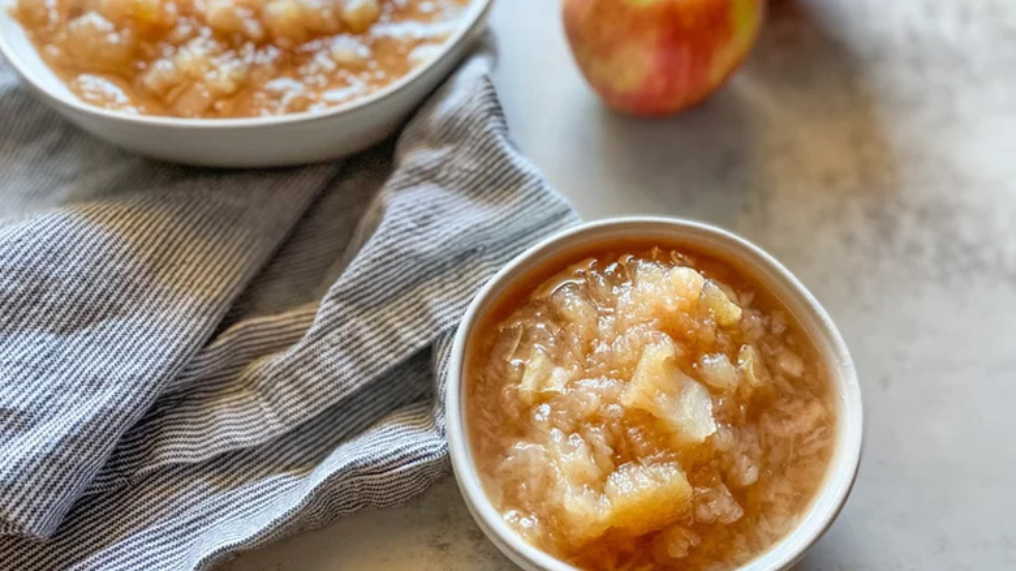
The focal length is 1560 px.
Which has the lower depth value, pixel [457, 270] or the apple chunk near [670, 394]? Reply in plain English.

Of pixel [457, 270] and the apple chunk near [670, 394], nearest the camera position is the apple chunk near [670, 394].

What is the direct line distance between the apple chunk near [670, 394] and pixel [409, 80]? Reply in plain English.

The distance of the apple chunk near [670, 394] from pixel [409, 80] is about 15.1cm.

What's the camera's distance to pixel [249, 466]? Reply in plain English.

The camera sees pixel [249, 466] at a depth of 47.2cm.

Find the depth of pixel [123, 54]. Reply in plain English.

Pixel [123, 54] sits 51.0cm from the camera.

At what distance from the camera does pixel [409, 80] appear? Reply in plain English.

By my estimate, pixel [409, 80] is 50.8cm from the camera.

